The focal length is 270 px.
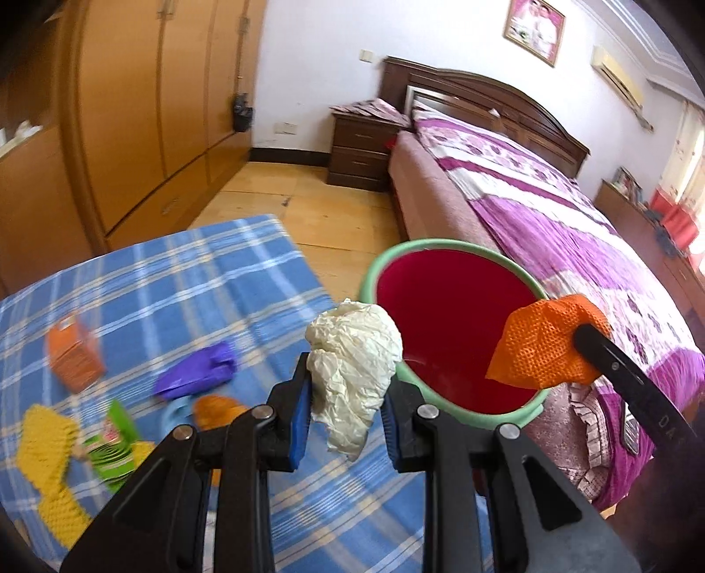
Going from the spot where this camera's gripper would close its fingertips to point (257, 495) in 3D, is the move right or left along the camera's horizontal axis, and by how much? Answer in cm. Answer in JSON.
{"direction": "left", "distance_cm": 2.0}

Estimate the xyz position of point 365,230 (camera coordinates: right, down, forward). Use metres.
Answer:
(0.090, -0.327, 1.427)

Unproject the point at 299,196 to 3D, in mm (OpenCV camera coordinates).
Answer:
(-309, -594, 1596)

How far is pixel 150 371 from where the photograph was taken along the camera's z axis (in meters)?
0.182

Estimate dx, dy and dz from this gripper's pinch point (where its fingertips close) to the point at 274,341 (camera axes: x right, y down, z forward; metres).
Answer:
(-0.066, 0.009, 0.101)

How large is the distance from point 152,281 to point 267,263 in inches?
5.61

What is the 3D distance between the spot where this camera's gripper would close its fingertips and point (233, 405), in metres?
0.092

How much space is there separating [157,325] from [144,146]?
2.860 ft

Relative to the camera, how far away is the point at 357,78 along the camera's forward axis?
1.492 m

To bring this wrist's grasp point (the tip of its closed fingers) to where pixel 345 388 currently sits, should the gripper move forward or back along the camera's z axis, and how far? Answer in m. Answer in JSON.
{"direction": "back", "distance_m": 0.039}

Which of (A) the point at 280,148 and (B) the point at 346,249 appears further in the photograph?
(A) the point at 280,148

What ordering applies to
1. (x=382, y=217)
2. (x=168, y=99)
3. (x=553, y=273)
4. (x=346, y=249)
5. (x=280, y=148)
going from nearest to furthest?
1. (x=553, y=273)
2. (x=168, y=99)
3. (x=346, y=249)
4. (x=382, y=217)
5. (x=280, y=148)

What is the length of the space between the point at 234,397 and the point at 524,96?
2.520 meters

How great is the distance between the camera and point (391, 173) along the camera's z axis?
5.067ft

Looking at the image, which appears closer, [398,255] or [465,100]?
[398,255]

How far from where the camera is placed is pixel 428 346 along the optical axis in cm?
46.3

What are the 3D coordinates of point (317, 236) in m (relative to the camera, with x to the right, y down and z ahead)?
(-0.155, -0.275, 1.323)

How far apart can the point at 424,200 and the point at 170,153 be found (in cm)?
106.5

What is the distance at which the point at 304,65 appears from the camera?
140.2 centimetres

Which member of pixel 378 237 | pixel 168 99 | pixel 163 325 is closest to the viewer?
pixel 163 325

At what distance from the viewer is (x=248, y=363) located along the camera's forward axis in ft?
0.694

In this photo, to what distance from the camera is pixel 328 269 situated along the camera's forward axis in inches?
46.07

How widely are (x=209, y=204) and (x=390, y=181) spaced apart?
1128 millimetres

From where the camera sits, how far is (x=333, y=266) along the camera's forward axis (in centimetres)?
118.6

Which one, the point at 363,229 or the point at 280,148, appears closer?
the point at 363,229

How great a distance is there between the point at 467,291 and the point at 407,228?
873mm

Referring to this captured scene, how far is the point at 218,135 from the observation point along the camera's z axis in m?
1.209
